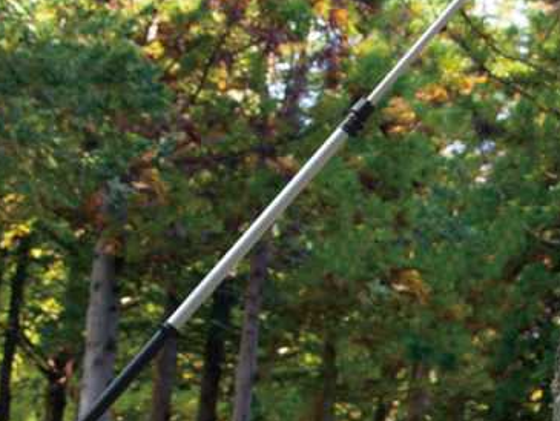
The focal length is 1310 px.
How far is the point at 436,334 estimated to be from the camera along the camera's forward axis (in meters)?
20.5

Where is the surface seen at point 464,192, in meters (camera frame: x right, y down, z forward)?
(2.85, -0.28, 20.32)

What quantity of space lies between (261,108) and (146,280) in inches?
170

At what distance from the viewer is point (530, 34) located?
67.1ft

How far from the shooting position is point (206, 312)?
73.2ft

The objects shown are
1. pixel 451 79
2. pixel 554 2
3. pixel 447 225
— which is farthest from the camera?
pixel 451 79

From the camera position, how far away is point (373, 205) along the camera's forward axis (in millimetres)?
18273

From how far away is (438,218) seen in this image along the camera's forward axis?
1805 cm

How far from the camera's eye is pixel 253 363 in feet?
62.5

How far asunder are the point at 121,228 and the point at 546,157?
677cm

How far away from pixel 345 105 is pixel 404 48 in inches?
64.1

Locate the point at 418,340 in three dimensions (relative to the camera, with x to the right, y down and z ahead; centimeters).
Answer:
(211, 197, 2021)

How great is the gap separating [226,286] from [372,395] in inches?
200

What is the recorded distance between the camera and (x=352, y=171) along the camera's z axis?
18366mm

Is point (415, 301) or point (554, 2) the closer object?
point (554, 2)

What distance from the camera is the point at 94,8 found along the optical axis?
1765 centimetres

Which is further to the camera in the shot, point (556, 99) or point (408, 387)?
point (408, 387)

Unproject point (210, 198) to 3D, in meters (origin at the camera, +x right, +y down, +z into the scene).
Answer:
(-0.96, -0.16, 18.27)

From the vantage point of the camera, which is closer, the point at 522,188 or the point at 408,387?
the point at 522,188

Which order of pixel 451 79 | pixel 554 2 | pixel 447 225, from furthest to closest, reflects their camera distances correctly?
pixel 451 79, pixel 447 225, pixel 554 2

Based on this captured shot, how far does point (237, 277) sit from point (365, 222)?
373cm

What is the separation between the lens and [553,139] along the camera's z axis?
20207mm

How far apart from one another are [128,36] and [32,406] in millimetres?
14526
